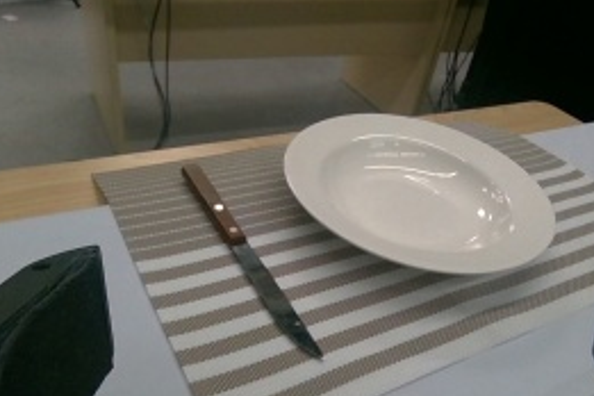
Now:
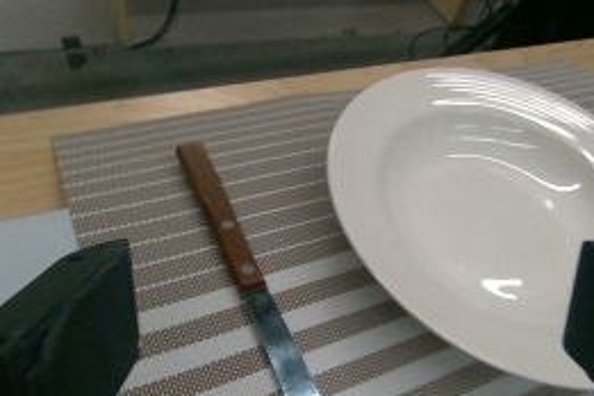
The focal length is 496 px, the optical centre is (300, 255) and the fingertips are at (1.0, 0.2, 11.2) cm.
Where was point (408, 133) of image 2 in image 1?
[339, 153]
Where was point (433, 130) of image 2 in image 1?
[356, 152]
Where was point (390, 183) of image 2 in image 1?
[329, 179]
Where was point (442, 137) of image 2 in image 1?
[364, 157]
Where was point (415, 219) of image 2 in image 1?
[349, 203]
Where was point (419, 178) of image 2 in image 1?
[350, 181]
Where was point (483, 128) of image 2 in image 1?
[393, 149]
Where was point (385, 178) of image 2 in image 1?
[326, 177]
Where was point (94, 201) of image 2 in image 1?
[126, 201]
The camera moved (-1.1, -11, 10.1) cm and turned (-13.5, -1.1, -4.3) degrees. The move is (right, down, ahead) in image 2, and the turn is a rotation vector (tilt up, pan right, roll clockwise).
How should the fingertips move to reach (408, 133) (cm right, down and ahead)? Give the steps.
Match in image 1: (339, 153)
Lens distortion: small
With the camera's turn undone = (339, 153) rotated by (13.5, 1.1, 4.3) degrees = (365, 26)
Parallax in y = 26 - 133 = -107 px
Pixels from centre = 26 - 255 = -229 px
Depth = (focal length * move down - pixels from centre * move ahead) / parallax = (496 * (-11) - (-229) * 10.1) / (-107) = (-5456 - (-2312.9)) / (-107) = -3143.1 / (-107) = 29.4 cm
Right of the camera = (x - centre x) * depth / focal length = (408 - 300) * 29.4 / 496 = 6.4 cm
Down from the camera = (y - centre y) * depth / focal length = (133 - 255) * 29.4 / 496 = -7.2 cm
From the fingertips = (right, down, depth) - fingertips = (6.4, -7.2, 29.4) - (1.0, 0.2, 11.2) = (5.4, -7.4, 18.2) cm
Would closing now pinch that exact spot? no
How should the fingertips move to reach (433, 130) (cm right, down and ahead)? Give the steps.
Match in image 1: (356, 152)
Lens distortion: small
With the camera's turn undone = (356, 152) rotated by (13.5, 1.1, 4.3) degrees = (384, 26)
Parallax in y = 26 - 130 = -104 px
Pixels from centre = 26 - 255 = -229 px
Depth = (focal length * move down - pixels from centre * move ahead) / parallax = (496 * (-11) - (-229) * 10.1) / (-104) = (-5456 - (-2312.9)) / (-104) = -3143.1 / (-104) = 30.2 cm
Right of the camera = (x - centre x) * depth / focal length = (433 - 300) * 30.2 / 496 = 8.1 cm
Down from the camera = (y - centre y) * depth / focal length = (130 - 255) * 30.2 / 496 = -7.6 cm
From the fingertips = (right, down, depth) - fingertips = (8.1, -7.6, 30.2) - (1.0, 0.2, 11.2) = (7.1, -7.8, 19.0) cm
Would closing now pinch that exact spot? no
